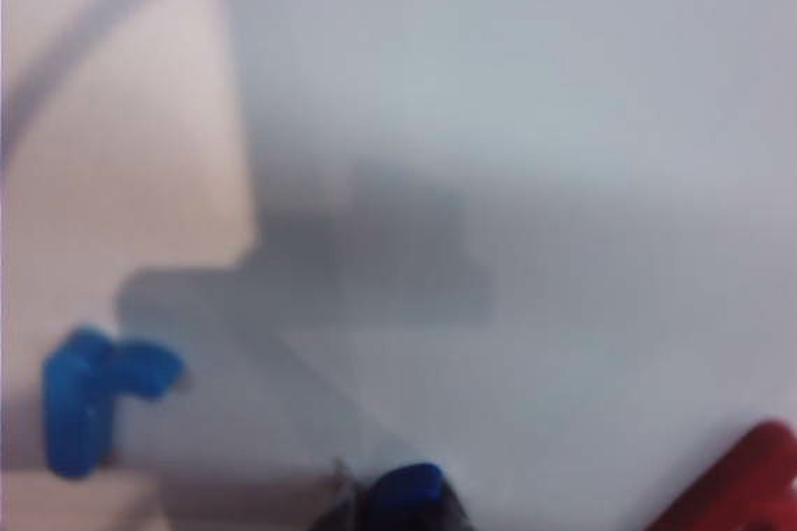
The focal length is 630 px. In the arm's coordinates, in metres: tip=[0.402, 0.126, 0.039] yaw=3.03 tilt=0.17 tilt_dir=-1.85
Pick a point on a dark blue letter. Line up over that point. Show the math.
Dark blue letter: pixel (407, 485)
Spot straight below the gripper: (396, 499)
Error right in the picture ≈ 0.002 m
Error up in the picture ≈ 0.003 m
Picture right, in the arm's axes = (cos(yaw), sin(yaw)) = (cos(3.03), sin(3.03)) = (-0.994, 0.111)
Picture up, in the arm's axes = (-sin(yaw), cos(yaw)) = (-0.111, -0.994)
Move = error right × picture right + error up × picture up = 0.002 × (-0.994, 0.111) + 0.003 × (-0.111, -0.994) = (-0.002, -0.003) m
Target = tip + move = (0.402, 0.126) + (-0.002, -0.003) = (0.400, 0.123) m
Length of the move = √((-0.002)² + (-0.003)²) = 0.004 m
Lined up before moving (within 0.02 m)? 0.004 < 0.02, so yes
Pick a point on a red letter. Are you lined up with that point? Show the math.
Red letter: pixel (734, 513)
Spot straight below the gripper: (396, 499)
Error right in the picture ≈ 0.050 m
Error up in the picture ≈ -0.001 m
Picture right, in the arm's axes = (cos(yaw), sin(yaw)) = (cos(3.03), sin(3.03)) = (-0.994, 0.111)
Picture up, in the arm's axes = (-sin(yaw), cos(yaw)) = (-0.111, -0.994)
Move = error right × picture right + error up × picture up = 0.050 × (-0.994, 0.111) + (-0.001) × (-0.111, -0.994) = (-0.050, 0.007) m
Target = tip + move = (0.402, 0.126) + (-0.050, 0.007) = (0.352, 0.133) m
Length of the move = √((-0.050)² + 0.007²) = 0.050 m
Lined up (within 0.02 m)? 0.050 ≥ 0.02, so no
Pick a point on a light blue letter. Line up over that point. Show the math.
Light blue letter: pixel (91, 387)
Spot straight below the gripper: (396, 499)
Error right in the picture ≈ -0.039 m
Error up in the picture ≈ 0.022 m
Picture right, in the arm's axes = (cos(yaw), sin(yaw)) = (cos(3.03), sin(3.03)) = (-0.994, 0.111)
Picture up, in the arm's axes = (-sin(yaw), cos(yaw)) = (-0.111, -0.994)
Move = error right × picture right + error up × picture up = -0.039 × (-0.994, 0.111) + 0.022 × (-0.111, -0.994) = (0.036, -0.026) m
Target = tip + move = (0.402, 0.126) + (0.036, -0.026) = (0.438, 0.100) m
Length of the move = √(0.036² + (-0.026)²) = 0.044 m
Lined up before moving (within 0.02 m)? 0.044 ≥ 0.02, so no
